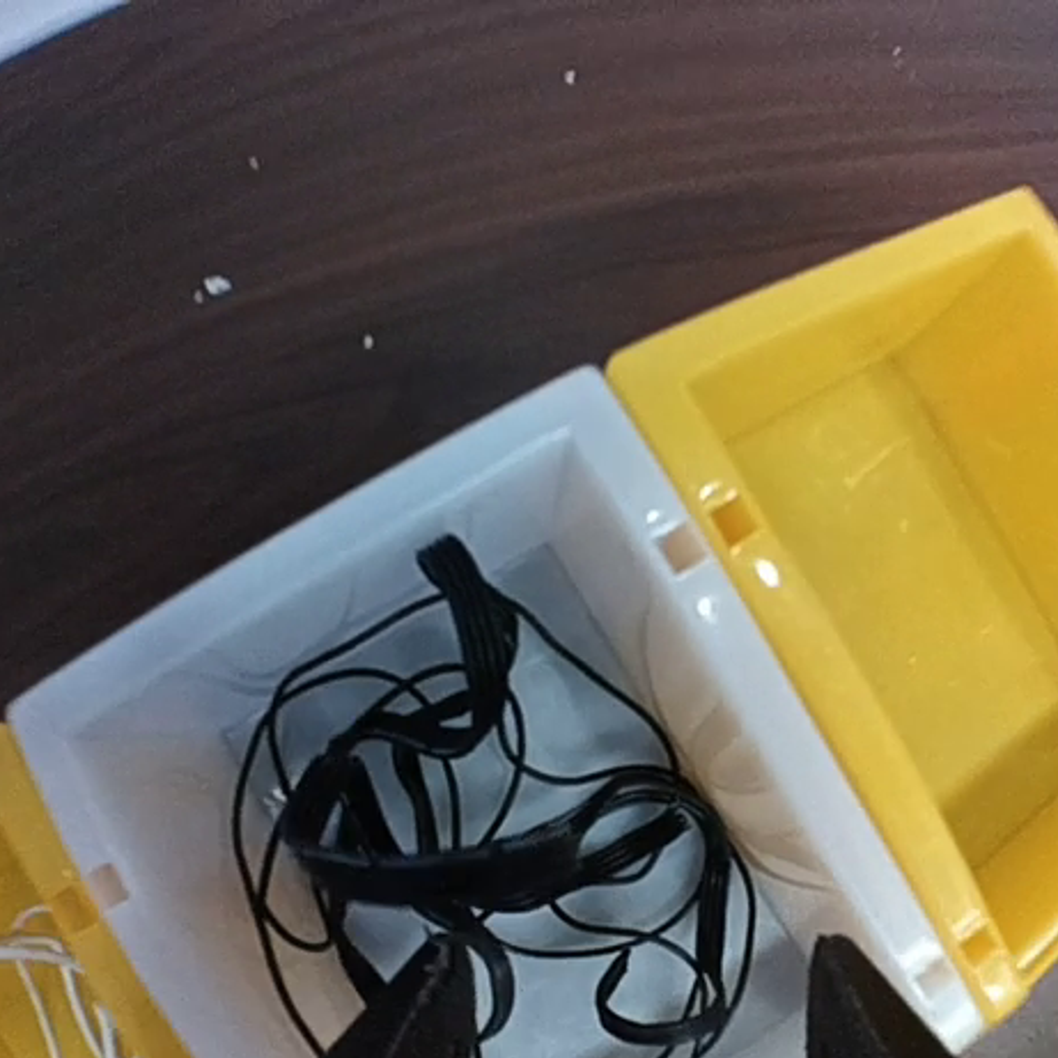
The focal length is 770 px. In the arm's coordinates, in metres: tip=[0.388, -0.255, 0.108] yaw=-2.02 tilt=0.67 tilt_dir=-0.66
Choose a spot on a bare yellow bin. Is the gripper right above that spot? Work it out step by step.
Bare yellow bin: at (921, 441)
Where the gripper would land: (581, 871)
Gap right in the image ~ 0.101 m
Gap up in the image ~ 0.120 m
Image right, in the arm's axes = (cos(yaw), sin(yaw)) = (cos(-2.02), sin(-2.02)) = (-0.434, -0.901)
Image up, in the arm's axes = (-sin(yaw), cos(yaw)) = (0.901, -0.434)
Move = gap right * image right + gap up * image up = 0.101 * (-0.434, -0.901) + 0.120 * (0.901, -0.434) = (0.064, -0.143) m
New position = tip + move = (0.388, -0.255) + (0.064, -0.143) = (0.452, -0.398) m
Distance to move = sqrt(0.064**2 + (-0.143)**2) = 0.157 m
Lined up (within 0.02 m)? 0.157 >= 0.02, so no
